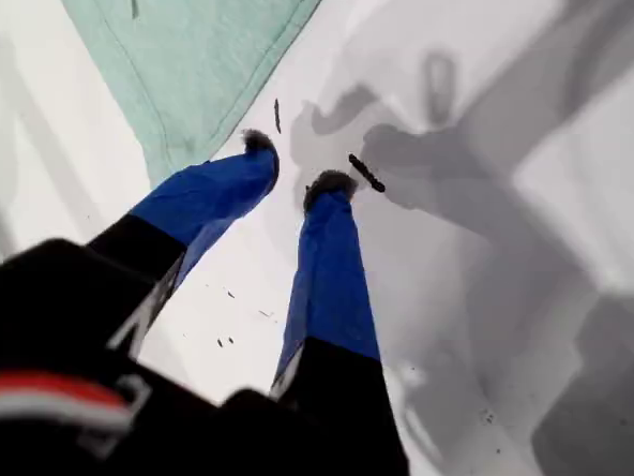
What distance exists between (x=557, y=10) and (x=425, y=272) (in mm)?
84

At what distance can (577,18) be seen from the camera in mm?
128

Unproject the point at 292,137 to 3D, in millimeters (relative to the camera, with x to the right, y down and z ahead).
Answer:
(-9, -37, 194)

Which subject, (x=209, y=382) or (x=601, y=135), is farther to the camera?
(x=209, y=382)

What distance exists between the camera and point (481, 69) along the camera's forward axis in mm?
146

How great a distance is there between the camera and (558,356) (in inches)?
6.13

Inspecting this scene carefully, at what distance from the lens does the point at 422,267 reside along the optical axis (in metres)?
0.175

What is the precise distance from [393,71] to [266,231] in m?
0.086

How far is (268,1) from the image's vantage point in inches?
7.14

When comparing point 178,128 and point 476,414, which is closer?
point 476,414

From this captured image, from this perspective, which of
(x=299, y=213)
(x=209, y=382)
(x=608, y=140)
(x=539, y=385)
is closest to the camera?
(x=608, y=140)

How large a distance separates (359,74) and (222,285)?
0.399ft

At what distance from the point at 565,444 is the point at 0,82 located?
0.355 meters

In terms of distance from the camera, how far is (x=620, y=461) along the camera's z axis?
6.02 inches

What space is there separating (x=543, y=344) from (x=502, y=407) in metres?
0.028

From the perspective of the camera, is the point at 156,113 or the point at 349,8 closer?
the point at 349,8

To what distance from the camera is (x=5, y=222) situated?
0.384 meters

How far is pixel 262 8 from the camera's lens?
0.184 metres

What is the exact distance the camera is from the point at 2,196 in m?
0.374

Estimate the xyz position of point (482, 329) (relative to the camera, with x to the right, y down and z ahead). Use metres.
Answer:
(0.052, 0.029, 0.168)

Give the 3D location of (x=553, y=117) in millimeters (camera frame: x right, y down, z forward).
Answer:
(61, -31, 138)

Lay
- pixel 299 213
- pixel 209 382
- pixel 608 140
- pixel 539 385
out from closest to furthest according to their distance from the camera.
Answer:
1. pixel 608 140
2. pixel 539 385
3. pixel 299 213
4. pixel 209 382
